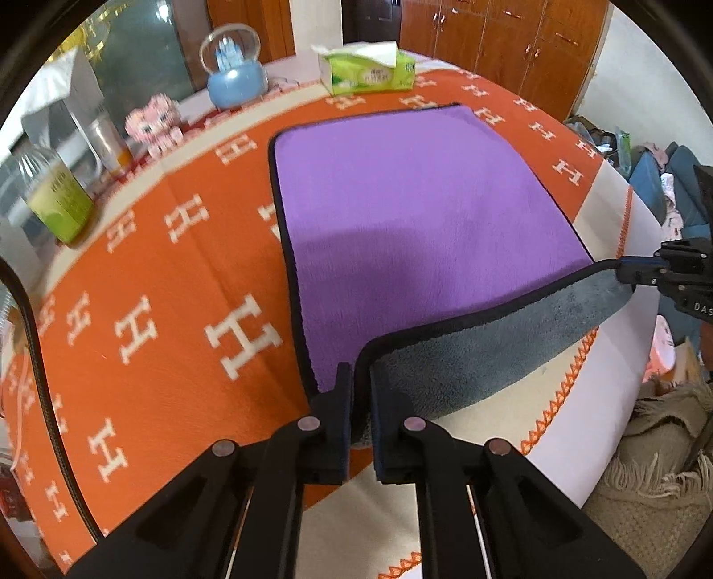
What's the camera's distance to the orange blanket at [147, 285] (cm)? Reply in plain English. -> The distance between the camera and the orange blanket at [147, 285] comes out to 19.7 centimetres.
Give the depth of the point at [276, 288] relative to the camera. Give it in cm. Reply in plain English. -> Seen from the camera, the point at [276, 288] lies at a depth of 19.4 centimetres.
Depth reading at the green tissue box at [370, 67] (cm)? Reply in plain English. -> The green tissue box at [370, 67] has a depth from the camera of 28.5 centimetres.
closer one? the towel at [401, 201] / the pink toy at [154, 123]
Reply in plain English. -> Between the towel at [401, 201] and the pink toy at [154, 123], the one that comes first in depth is the towel.
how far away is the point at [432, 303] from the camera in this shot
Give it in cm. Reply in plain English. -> The camera is separated from the point at [432, 303] by 18.2 centimetres.
